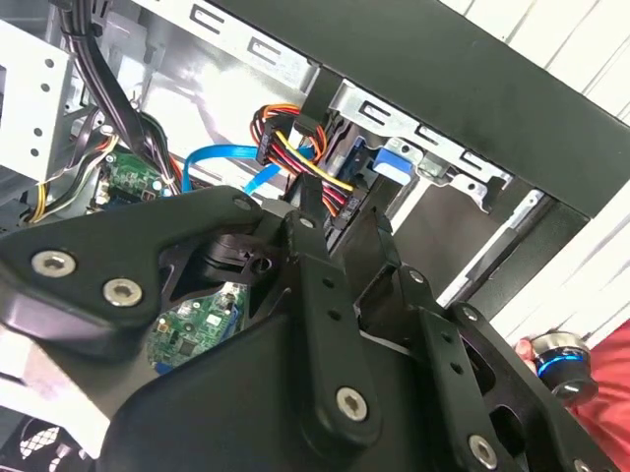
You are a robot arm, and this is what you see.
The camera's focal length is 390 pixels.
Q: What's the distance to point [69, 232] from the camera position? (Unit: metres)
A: It's about 0.074 m away.
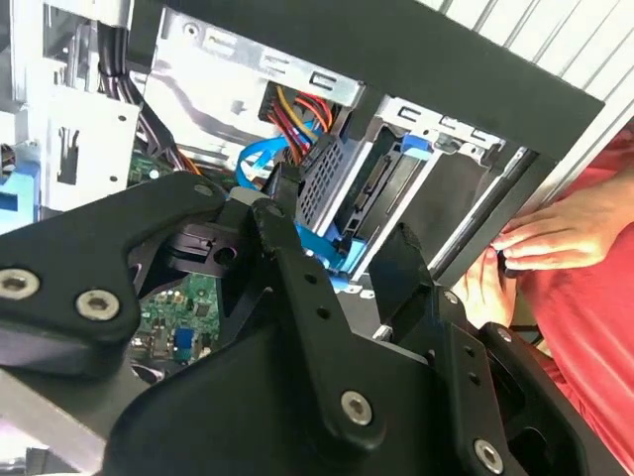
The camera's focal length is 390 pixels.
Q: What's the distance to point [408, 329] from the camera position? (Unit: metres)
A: It's about 0.122 m away.
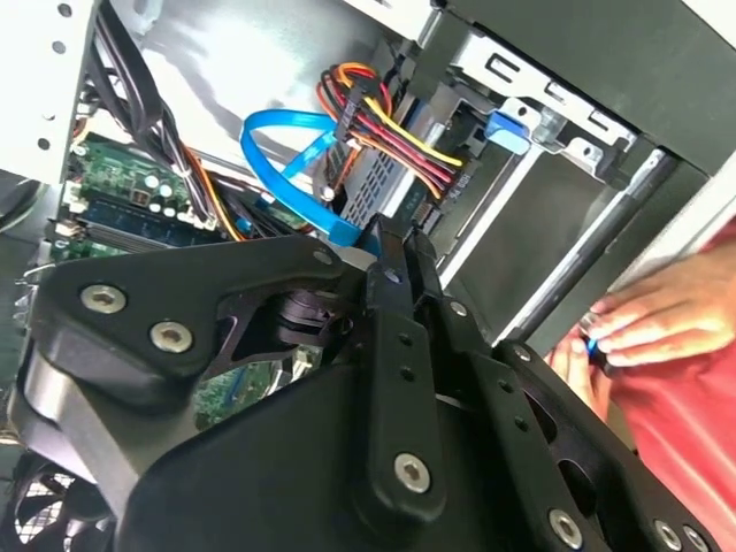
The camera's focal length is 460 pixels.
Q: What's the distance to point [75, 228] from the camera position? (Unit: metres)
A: It's about 0.293 m away.
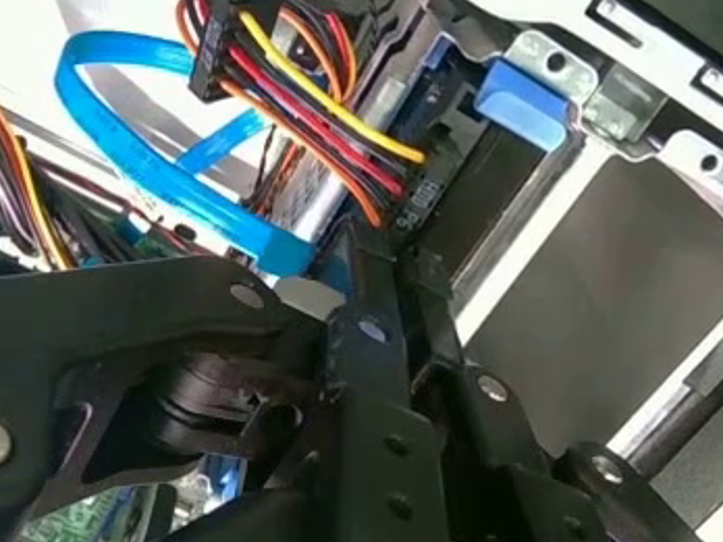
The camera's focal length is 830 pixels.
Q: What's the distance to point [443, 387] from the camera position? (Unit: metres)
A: It's about 0.131 m away.
